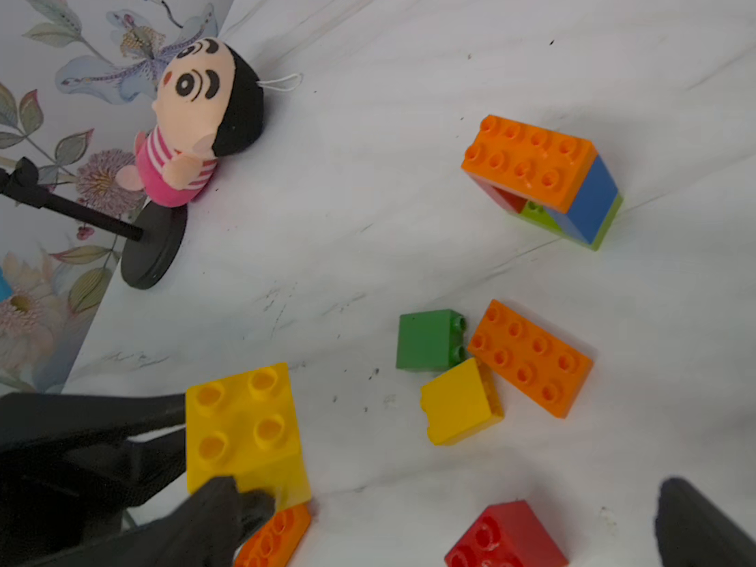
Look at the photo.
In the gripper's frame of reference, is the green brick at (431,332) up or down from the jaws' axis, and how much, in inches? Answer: 3 in down
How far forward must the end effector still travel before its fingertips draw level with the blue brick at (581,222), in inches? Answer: about 6 in
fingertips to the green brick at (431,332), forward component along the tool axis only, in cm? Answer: about 16 cm
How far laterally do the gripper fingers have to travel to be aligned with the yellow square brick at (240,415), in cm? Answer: 6 cm to the left
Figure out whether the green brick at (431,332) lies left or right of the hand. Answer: left
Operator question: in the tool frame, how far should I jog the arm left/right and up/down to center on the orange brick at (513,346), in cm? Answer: 3 cm to the right, 6 cm down
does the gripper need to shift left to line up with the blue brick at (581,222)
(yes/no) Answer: no
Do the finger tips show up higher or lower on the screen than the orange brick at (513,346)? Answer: lower
